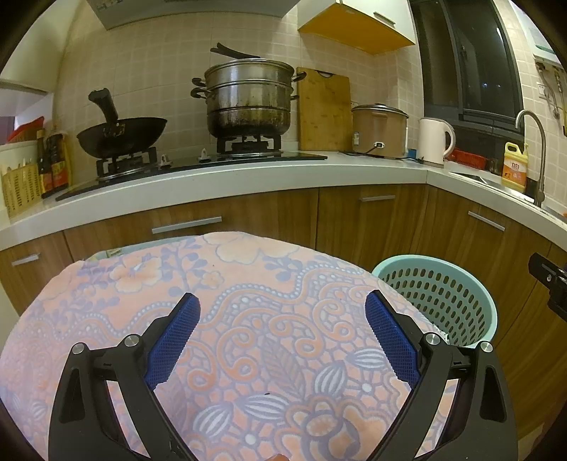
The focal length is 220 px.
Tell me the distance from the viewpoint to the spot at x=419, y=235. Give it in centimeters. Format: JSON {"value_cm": 70.4}
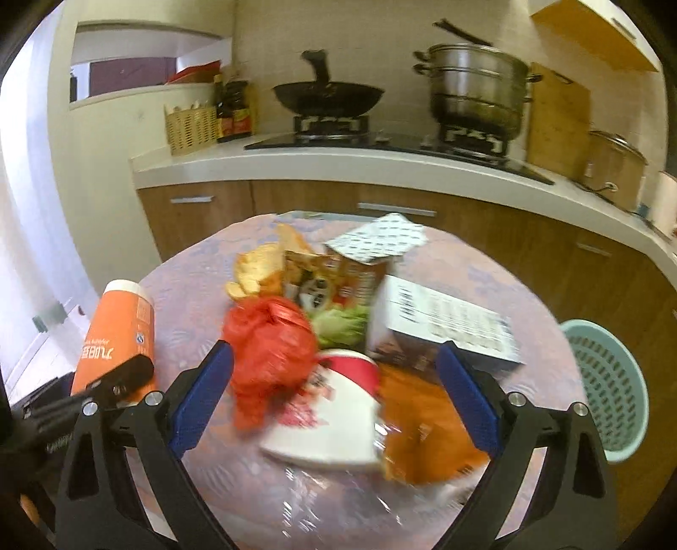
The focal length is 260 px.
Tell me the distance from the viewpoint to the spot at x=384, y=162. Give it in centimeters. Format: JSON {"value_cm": 41.5}
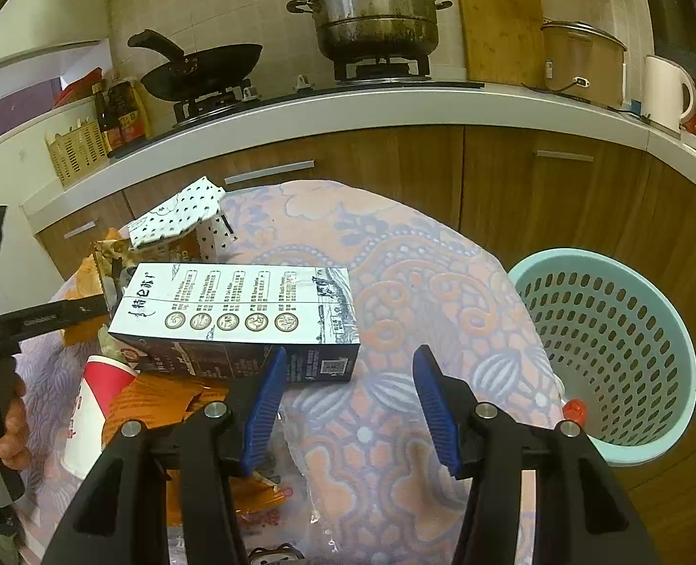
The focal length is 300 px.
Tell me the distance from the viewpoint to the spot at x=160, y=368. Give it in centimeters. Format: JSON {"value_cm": 13.8}
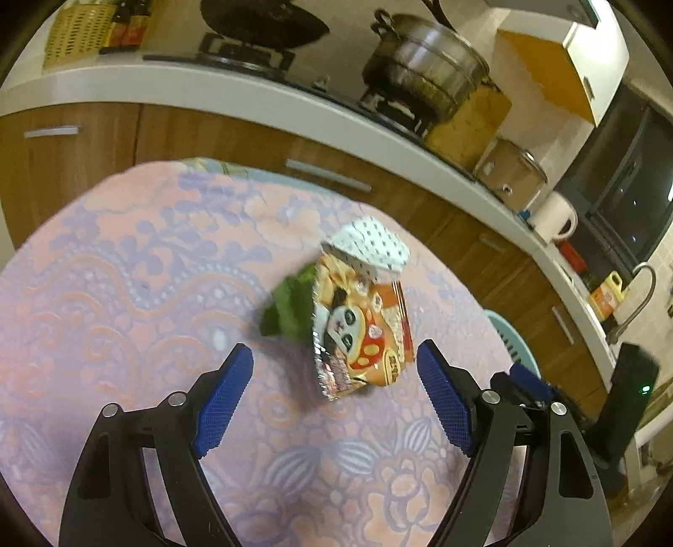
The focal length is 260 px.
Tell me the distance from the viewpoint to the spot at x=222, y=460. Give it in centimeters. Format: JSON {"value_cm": 10.0}
